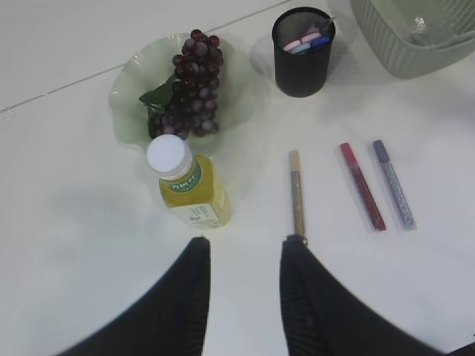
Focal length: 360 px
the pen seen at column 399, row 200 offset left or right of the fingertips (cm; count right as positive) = 20.7
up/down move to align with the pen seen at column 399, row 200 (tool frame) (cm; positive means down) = 14.2
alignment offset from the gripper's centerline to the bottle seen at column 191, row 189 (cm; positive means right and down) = -5.2, 8.5
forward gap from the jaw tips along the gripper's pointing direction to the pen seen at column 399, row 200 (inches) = 13.1
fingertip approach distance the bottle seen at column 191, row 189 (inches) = 9.5
